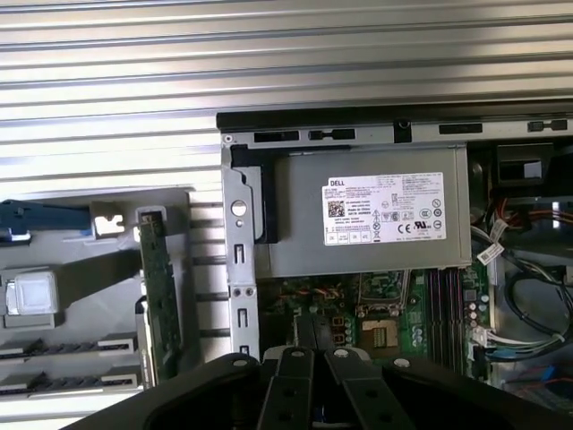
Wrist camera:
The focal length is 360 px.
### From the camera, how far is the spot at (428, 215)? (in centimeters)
That's 22.4 cm.

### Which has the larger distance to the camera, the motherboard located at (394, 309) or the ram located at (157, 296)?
It's the motherboard.

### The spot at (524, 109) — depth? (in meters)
The depth is 0.212 m.

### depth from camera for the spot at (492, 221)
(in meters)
0.335 m.

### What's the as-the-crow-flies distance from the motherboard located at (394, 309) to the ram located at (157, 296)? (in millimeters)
Straight line: 234 mm.

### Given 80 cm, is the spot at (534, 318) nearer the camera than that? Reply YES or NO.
YES

